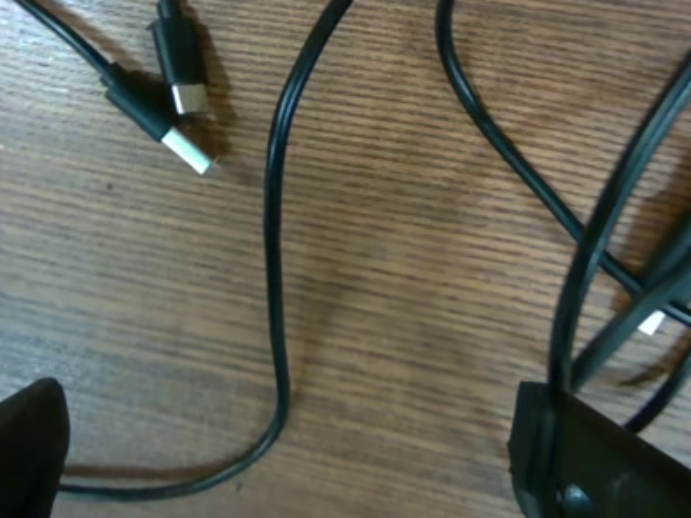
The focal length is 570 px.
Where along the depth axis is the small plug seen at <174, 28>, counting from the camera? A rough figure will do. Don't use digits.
five inches

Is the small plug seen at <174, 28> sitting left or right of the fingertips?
left

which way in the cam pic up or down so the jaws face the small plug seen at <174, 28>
up

